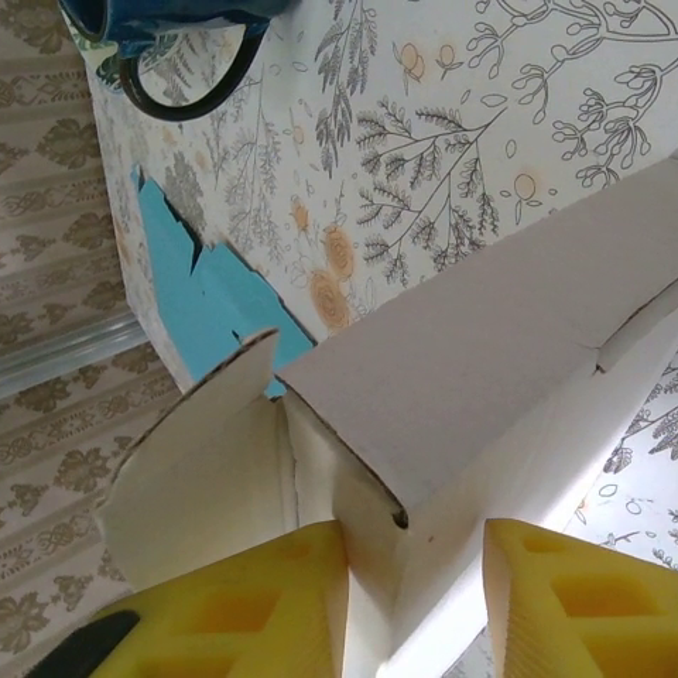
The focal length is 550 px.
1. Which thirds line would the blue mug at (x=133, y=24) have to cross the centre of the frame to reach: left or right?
right
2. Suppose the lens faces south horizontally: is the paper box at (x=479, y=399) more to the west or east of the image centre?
west
